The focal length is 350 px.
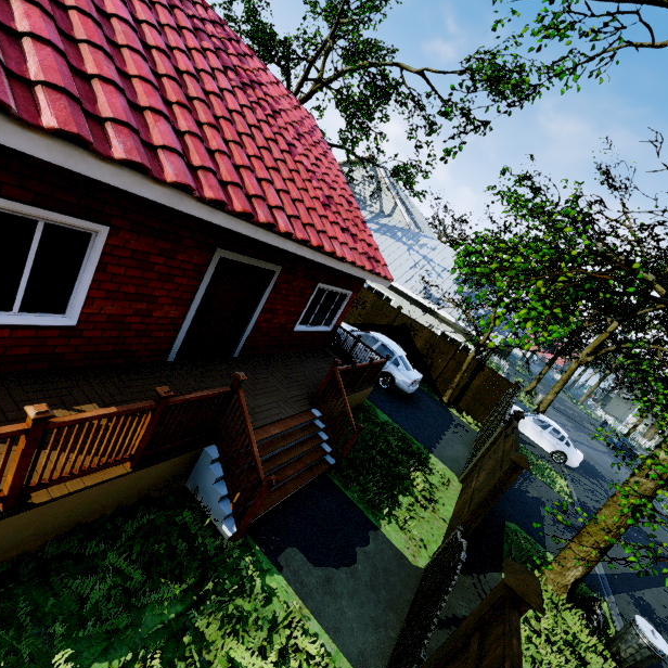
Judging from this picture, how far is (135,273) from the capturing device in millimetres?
4804

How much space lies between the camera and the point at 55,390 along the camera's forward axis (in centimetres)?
437

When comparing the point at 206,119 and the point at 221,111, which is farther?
the point at 221,111

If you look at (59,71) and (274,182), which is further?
(274,182)

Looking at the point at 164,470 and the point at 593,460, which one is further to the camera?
the point at 593,460

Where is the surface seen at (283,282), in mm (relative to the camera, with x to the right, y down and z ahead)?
(-1087, -1121, 7526)

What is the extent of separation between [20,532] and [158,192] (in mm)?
3547

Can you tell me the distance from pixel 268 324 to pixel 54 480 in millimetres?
5144

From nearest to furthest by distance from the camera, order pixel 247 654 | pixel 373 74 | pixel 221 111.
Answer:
pixel 247 654 < pixel 221 111 < pixel 373 74

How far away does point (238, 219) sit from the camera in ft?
15.8

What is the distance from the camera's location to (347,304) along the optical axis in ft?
34.9

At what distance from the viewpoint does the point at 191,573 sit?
13.1ft

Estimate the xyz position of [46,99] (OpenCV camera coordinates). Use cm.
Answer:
(-237, -194, 288)

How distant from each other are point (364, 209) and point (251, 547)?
2183 centimetres

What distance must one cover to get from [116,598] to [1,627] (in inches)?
33.7

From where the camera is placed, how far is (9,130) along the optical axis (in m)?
2.68

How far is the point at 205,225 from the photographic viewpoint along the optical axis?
17.1 ft

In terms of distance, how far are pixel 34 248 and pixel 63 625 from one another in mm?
3670

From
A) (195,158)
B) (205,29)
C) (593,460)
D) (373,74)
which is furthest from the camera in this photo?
(593,460)

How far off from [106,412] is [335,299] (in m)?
7.22

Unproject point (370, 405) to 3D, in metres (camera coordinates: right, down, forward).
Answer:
(1.18, 2.28, 11.16)

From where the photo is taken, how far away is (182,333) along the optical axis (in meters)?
6.06

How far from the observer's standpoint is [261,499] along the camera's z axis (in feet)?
14.5
